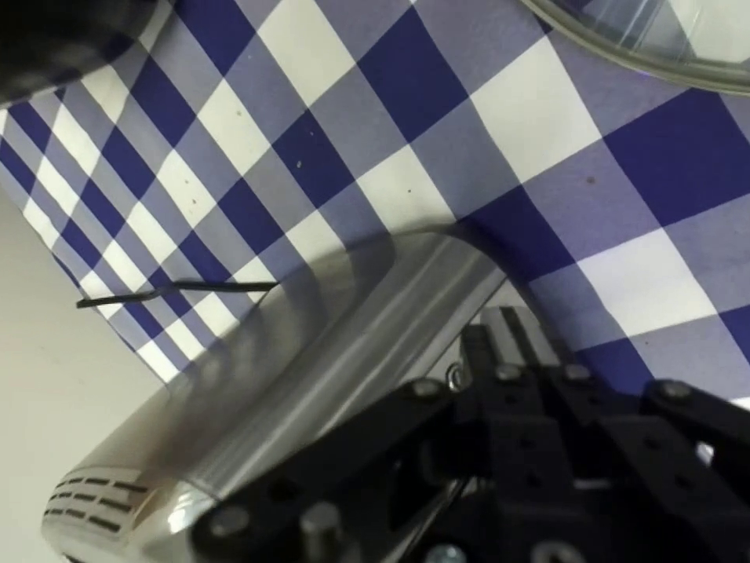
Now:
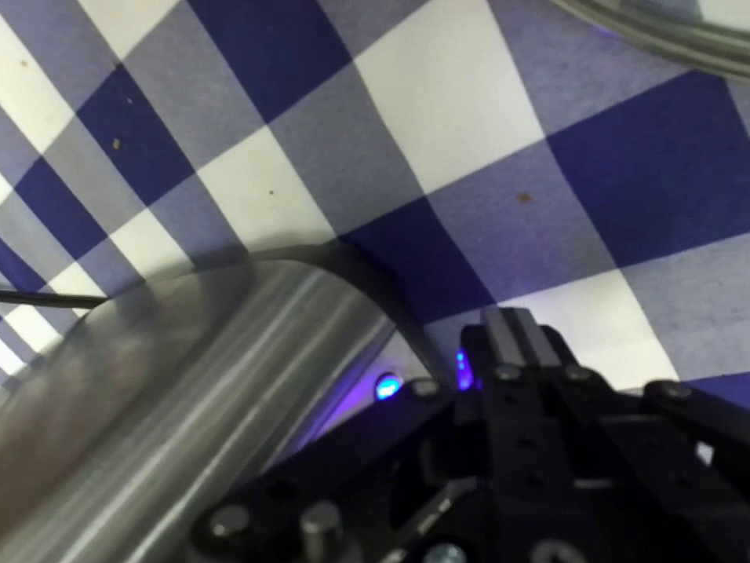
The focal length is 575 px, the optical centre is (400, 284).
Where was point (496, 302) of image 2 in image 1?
[574, 261]
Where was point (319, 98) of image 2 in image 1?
[446, 123]
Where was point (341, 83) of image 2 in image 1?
[461, 112]
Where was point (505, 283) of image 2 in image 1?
[581, 245]
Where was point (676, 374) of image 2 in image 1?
[713, 307]
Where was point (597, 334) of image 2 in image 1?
[651, 279]
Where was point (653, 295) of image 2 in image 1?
[688, 245]
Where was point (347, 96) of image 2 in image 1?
[465, 121]
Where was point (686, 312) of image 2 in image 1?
[713, 257]
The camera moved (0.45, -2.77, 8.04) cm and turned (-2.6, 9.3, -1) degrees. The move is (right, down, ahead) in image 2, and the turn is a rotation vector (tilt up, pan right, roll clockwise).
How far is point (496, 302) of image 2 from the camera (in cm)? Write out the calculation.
Same point in image 1: (574, 261)
Lens distortion: small
Without the rotation = (574, 261) rotated by (2.6, -9.3, 1) degrees = (477, 238)
Disparity in y = 238 - 302 = -64 px
Pixels from centre = 238 - 284 = -46 px
Depth = (focal length × move down - pixels from centre × move ahead) / disparity = (575 × (-2.77) - (-46) × 8.04) / (-64) = (-1592.75 - (-369.84)) / (-64) = -1222.91 / (-64) = 19.1 cm
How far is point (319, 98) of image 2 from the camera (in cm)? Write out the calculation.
Same point in image 1: (446, 123)
Lens distortion: small
Without the rotation = (446, 123) rotated by (2.6, -9.3, 1) degrees = (356, 94)
Disparity in x = 356 - 319 = 37 px
Pixels from centre = 356 - 400 = -44 px
Depth = (focal length × move right - pixels from centre × move ahead) / disparity = (575 × 0.45 - (-44) × 8.04) / 37 = (258.75 - (-353.76)) / 37 = 612.51 / 37 = 16.6 cm
